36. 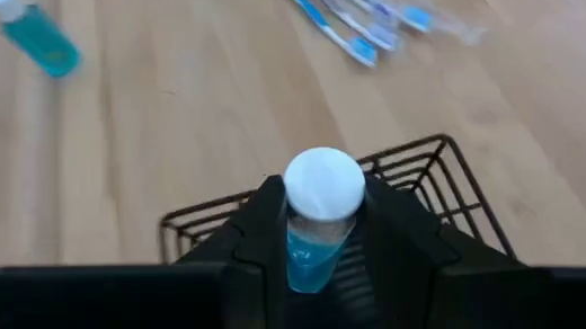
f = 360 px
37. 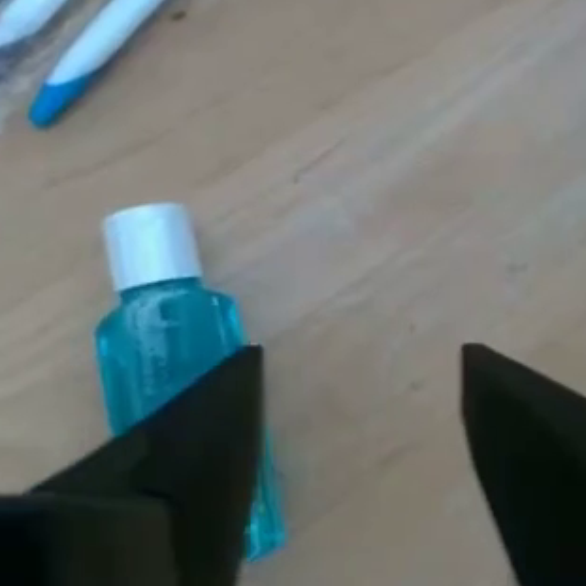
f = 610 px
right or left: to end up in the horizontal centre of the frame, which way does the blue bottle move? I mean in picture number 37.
Right.
